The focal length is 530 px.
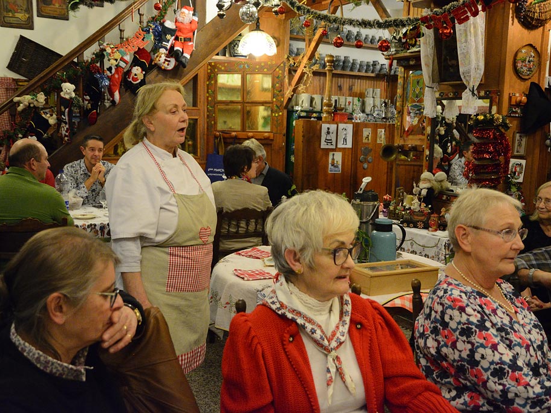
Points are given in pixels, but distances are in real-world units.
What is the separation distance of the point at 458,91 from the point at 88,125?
14.9ft

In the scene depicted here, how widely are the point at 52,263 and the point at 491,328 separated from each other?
1363 mm

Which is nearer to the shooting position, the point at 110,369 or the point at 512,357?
the point at 110,369

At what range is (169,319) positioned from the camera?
244 centimetres

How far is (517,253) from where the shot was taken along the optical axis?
194 centimetres

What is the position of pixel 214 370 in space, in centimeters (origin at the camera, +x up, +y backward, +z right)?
(-114, -369, -42)

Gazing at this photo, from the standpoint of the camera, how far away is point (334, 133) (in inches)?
353

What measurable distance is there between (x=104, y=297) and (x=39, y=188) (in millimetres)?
2574

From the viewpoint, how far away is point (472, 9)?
3.84 m

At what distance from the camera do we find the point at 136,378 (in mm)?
1454

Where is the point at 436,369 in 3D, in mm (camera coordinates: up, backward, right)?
(-574, -1857, 565)

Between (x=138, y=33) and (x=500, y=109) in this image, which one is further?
(x=138, y=33)

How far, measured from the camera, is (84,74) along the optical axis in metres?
6.74

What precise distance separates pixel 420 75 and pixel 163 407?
690 cm

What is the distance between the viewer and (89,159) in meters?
5.00

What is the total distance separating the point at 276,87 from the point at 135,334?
7683 mm

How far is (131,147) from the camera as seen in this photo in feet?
8.18

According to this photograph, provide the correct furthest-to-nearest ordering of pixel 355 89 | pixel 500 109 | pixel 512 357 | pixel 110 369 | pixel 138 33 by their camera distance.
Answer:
1. pixel 355 89
2. pixel 138 33
3. pixel 500 109
4. pixel 512 357
5. pixel 110 369

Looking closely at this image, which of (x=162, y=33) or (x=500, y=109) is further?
(x=162, y=33)

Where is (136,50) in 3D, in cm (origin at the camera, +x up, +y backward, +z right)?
(208, -708, -185)

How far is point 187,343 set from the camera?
2.52 m

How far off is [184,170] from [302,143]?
20.8ft

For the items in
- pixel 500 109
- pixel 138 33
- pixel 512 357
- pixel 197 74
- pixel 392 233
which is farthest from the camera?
pixel 197 74
